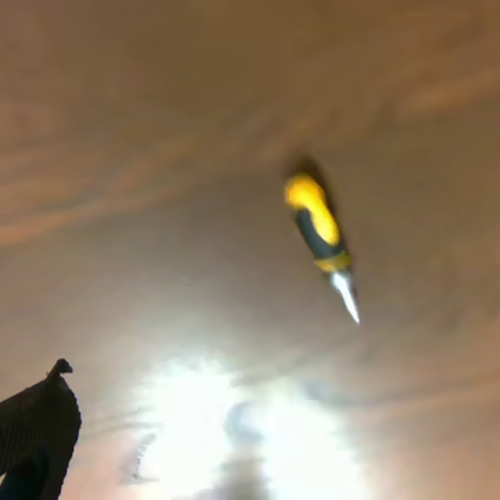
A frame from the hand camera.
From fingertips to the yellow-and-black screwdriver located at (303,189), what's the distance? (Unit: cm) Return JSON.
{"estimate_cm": 24}

